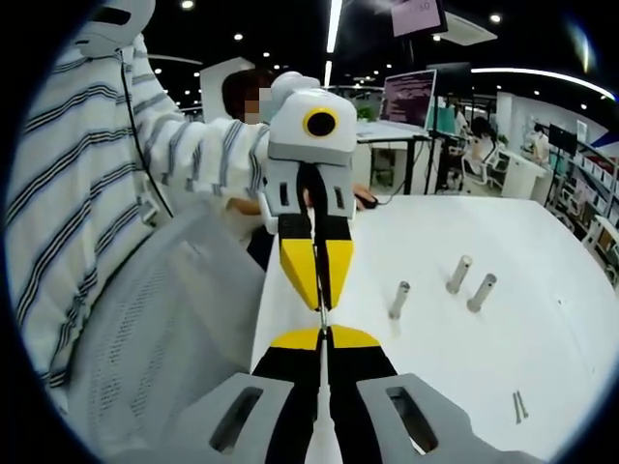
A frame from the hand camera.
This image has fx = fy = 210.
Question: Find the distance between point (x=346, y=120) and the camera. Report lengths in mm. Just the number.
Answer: 141

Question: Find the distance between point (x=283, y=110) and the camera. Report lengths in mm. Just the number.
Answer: 138

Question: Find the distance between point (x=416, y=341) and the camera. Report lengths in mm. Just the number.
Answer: 217

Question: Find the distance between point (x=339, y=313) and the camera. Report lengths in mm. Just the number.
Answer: 266

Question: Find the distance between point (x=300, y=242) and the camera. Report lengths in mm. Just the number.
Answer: 134

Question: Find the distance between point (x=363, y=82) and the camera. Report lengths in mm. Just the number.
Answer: 4158

